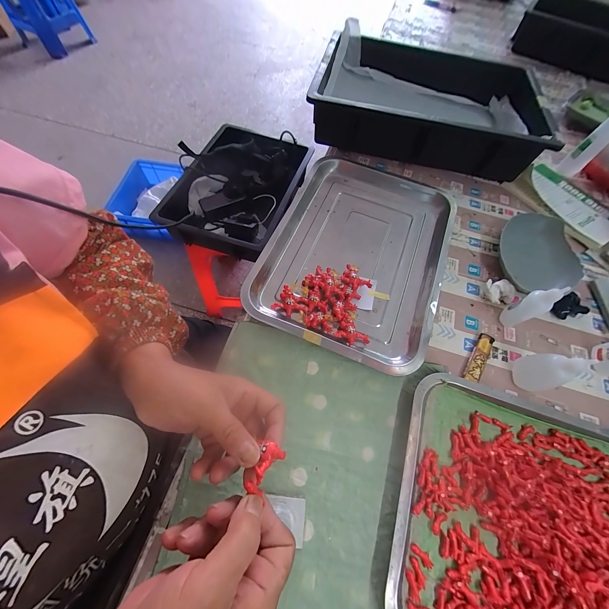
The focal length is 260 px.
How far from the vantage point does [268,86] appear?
206.2 cm

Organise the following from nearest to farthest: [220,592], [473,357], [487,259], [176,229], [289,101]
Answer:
[220,592] → [473,357] → [487,259] → [176,229] → [289,101]

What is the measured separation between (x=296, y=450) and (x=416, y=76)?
2.597 ft

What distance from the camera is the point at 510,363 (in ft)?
1.173

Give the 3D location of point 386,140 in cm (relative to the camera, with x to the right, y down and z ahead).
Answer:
(15.9, -31.8, 50.4)

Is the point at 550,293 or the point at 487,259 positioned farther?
the point at 487,259

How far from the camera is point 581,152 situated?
0.499 meters

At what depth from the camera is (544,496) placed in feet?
0.901

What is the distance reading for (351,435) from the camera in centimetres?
31.0

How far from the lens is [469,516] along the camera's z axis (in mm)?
280

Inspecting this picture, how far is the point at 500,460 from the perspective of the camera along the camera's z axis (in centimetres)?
29.3

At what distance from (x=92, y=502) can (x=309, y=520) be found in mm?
199

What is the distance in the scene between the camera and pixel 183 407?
0.716 feet

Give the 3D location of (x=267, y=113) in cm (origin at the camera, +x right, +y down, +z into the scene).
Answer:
(-25.7, -132.1, 179.5)

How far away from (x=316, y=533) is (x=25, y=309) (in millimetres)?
330

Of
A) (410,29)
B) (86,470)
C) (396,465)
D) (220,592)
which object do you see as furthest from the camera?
(410,29)

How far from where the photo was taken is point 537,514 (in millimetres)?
270

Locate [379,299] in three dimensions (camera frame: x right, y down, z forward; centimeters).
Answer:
(11.2, -0.8, 39.1)

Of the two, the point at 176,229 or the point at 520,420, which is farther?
the point at 176,229

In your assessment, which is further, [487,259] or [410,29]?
[410,29]

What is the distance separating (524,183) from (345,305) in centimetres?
44.5

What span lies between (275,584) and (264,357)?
0.207 meters

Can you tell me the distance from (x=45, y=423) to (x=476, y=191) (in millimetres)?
679
